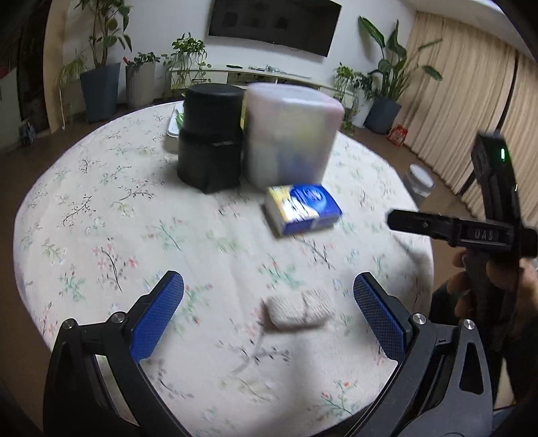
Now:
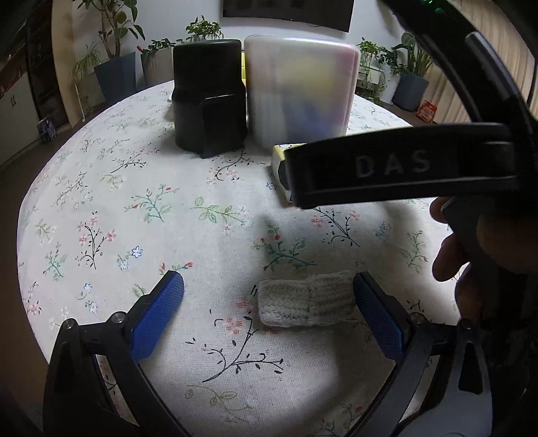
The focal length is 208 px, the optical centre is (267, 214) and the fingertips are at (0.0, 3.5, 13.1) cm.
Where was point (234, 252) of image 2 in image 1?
[243, 276]
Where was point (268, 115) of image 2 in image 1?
[263, 161]
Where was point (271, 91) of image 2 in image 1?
[268, 142]
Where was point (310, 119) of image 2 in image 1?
[298, 166]
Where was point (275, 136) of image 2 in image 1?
[268, 179]
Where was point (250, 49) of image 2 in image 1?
[252, 103]
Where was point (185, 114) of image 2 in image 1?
[191, 154]
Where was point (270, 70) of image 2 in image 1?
[269, 124]
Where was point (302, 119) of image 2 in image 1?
[292, 166]
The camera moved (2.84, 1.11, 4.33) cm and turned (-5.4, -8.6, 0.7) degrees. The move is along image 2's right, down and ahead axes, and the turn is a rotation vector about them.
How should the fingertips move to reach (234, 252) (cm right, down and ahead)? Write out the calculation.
Same point in image 1: (243, 276)
Lens distortion: small
Corrected for the turn = (243, 276) rotated by (5.4, 8.6, -0.7) degrees = (275, 255)
Disparity in x = 275 - 234 = 41 px
Pixels from centre = 275 - 267 = 8 px
Depth = (focal length * move right - pixels from centre * move ahead) / disparity = (208 * 2.84 - 8 * 4.33) / 41 = (590.72 - 34.64) / 41 = 556.08 / 41 = 13.6 cm
Right of the camera = (x - centre x) * depth / focal length = (234 - 267) * 13.6 / 208 = -2.2 cm
Down from the camera = (y - centre y) * depth / focal length = (252 - 214) * 13.6 / 208 = 2.5 cm
Offset = (right, down, depth) - fingertips = (-2.2, 2.5, 13.6) - (0.0, 3.5, 13.1) = (-2.2, -1.0, 0.5) cm
Would the fingertips close on that exact spot? maybe
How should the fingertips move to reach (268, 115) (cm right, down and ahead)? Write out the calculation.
Same point in image 1: (263, 161)
Lens distortion: small
Corrected for the turn = (263, 161) rotated by (5.4, 8.6, -0.7) degrees = (294, 139)
Disparity in x = 294 - 268 = 26 px
Pixels from centre = 294 - 267 = 27 px
Depth = (focal length * move right - pixels from centre * move ahead) / disparity = (208 * 2.84 - 27 * 4.33) / 26 = (590.72 - 116.91) / 26 = 473.81 / 26 = 18.2 cm
Right of the camera ≈ 0.1 cm
Down from the camera ≈ -9.5 cm
Offset = (right, down, depth) - fingertips = (0.1, -9.5, 18.2) - (0.0, 3.5, 13.1) = (0.1, -13.0, 5.1) cm
Would the fingertips close on that exact spot? no
